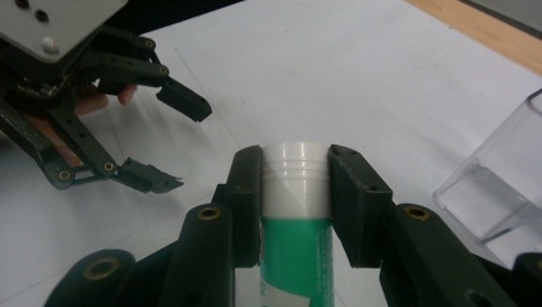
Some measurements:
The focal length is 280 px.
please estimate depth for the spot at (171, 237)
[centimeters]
20.1 centimeters.
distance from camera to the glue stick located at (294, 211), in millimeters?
90 millimeters.
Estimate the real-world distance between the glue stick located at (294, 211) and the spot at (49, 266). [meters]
0.201 meters.
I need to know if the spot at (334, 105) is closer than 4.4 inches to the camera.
Nope.
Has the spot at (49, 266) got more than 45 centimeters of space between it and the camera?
Nope.
